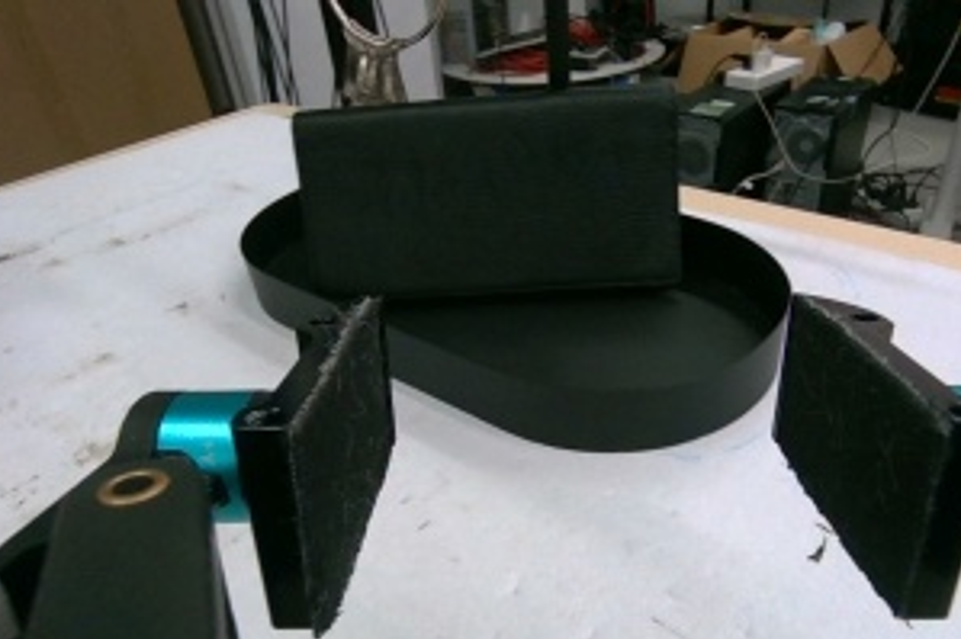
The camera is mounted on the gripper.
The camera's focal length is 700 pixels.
Prompt: What camera-frame translation would place the black tray near (599, 370) exactly where the black wallet near (493, 194) is (left/right, up/down, forward/back)? A rough figure will do.
Response: Left by 5 cm, then up by 9 cm, then forward by 3 cm.

Prompt: For grasp planning: is the width of the black wallet more than 20 cm?
Response: No.

